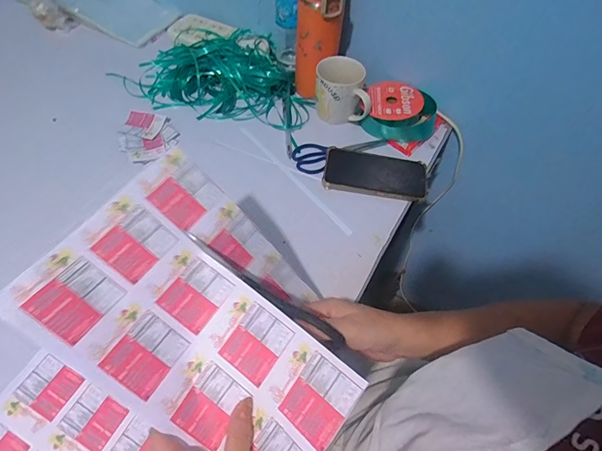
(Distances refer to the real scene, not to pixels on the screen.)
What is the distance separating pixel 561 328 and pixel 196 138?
0.590 m

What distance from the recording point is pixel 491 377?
269mm

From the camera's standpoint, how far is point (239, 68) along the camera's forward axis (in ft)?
2.259

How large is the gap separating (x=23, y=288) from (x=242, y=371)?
188mm

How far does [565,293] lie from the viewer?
2.648 ft

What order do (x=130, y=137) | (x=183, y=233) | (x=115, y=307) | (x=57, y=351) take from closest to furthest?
(x=57, y=351) → (x=115, y=307) → (x=183, y=233) → (x=130, y=137)

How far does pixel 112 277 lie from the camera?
1.032 ft

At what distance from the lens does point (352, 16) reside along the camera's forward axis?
62.7 cm

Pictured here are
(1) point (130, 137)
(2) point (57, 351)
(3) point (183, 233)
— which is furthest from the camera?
(1) point (130, 137)

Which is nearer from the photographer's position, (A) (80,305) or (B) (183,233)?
(A) (80,305)

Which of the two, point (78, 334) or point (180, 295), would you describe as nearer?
point (78, 334)

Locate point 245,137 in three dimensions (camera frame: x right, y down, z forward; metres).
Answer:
(-0.100, -0.158, 0.642)

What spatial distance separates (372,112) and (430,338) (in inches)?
16.34

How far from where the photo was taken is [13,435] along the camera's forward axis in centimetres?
37.3

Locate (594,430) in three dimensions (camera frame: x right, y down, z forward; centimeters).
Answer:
(17.7, 12.4, 21.4)

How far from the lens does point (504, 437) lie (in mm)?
223

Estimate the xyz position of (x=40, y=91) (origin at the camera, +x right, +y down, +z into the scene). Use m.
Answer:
(-0.510, -0.263, 0.697)

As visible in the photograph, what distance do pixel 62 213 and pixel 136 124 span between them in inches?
7.86

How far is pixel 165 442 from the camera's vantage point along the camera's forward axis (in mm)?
287

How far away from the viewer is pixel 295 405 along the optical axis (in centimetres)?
29.6

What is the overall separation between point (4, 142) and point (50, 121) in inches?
3.17

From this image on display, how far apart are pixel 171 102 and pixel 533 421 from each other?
712mm

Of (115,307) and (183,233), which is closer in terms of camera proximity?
(115,307)
